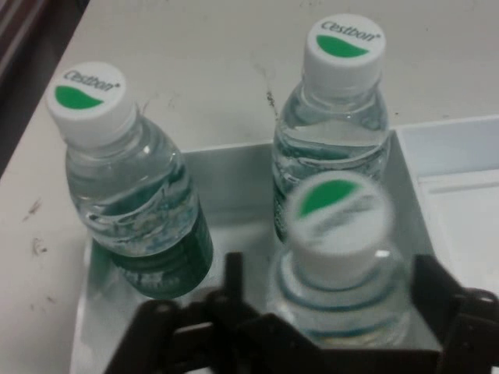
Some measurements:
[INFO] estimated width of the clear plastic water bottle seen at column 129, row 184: 5.4 centimetres
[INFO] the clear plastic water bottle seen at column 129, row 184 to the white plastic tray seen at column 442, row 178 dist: 17.8 centimetres
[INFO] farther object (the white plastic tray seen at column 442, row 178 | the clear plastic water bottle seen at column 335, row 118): the white plastic tray
